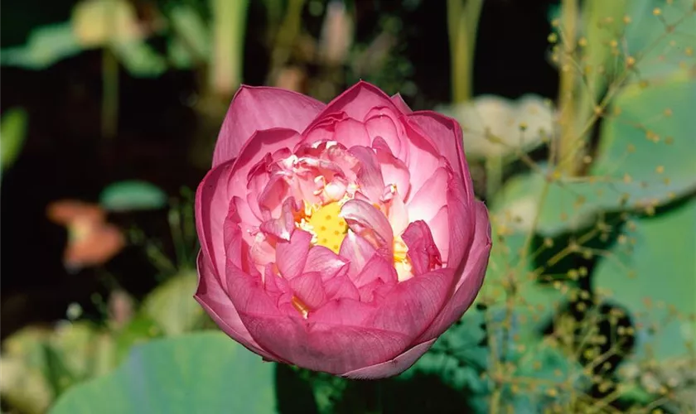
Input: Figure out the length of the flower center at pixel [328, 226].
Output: 1.0 in or so.
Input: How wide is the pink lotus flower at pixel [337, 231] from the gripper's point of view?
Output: That'd be about 6.0 in.
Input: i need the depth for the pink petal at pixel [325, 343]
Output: 23.6 in, roughly.
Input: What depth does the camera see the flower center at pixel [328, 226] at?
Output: The camera is 26.6 in from the flower center at pixel [328, 226].
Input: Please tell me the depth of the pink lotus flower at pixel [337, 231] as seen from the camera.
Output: 26.5 in from the camera.
